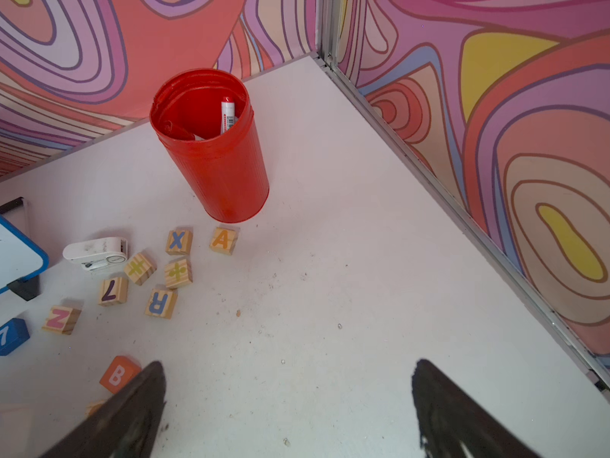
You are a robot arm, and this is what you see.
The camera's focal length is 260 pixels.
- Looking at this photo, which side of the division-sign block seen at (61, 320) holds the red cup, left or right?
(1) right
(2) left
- 1
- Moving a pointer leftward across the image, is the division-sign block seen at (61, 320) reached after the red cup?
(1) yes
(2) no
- 1
